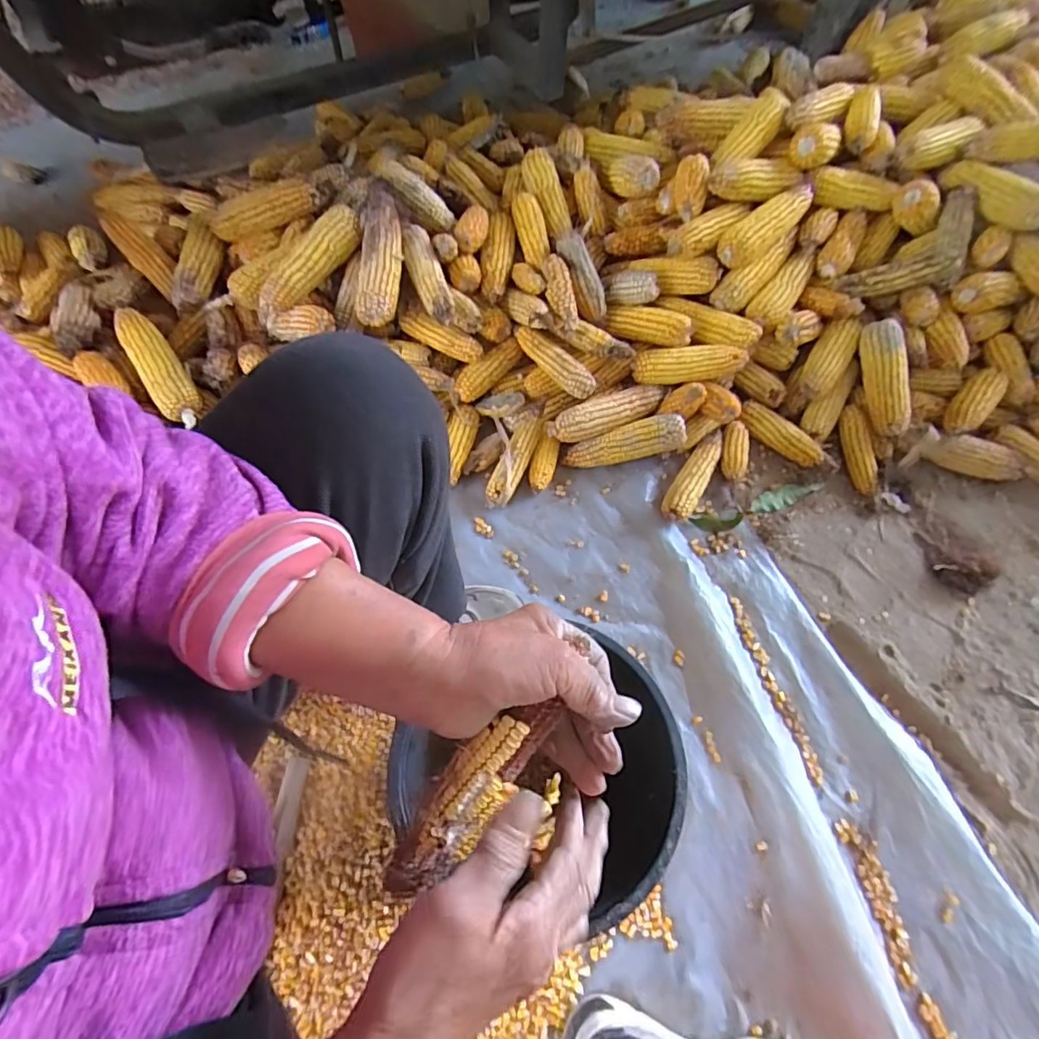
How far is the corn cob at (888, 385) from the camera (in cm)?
65.4
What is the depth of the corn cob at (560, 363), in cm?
69.2
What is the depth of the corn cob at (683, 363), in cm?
68.8
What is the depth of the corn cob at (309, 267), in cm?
62.8
